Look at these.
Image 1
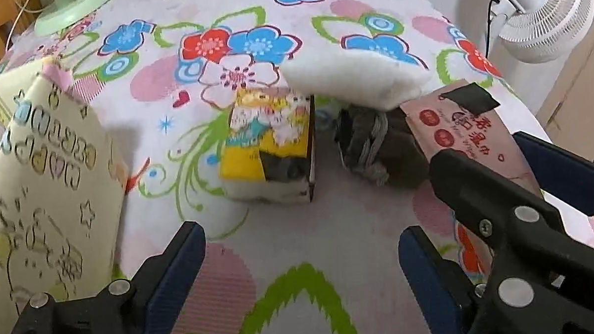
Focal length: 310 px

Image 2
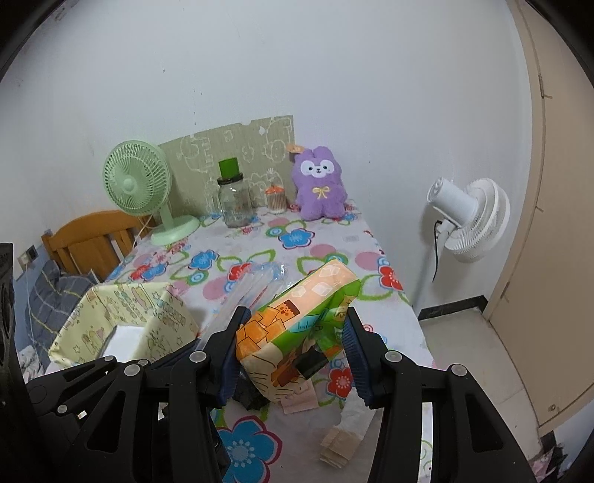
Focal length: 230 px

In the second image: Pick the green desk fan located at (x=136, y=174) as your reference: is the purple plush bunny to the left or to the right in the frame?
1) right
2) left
1

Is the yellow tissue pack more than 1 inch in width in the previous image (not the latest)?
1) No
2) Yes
2

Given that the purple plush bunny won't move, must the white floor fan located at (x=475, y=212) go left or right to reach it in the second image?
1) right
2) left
2

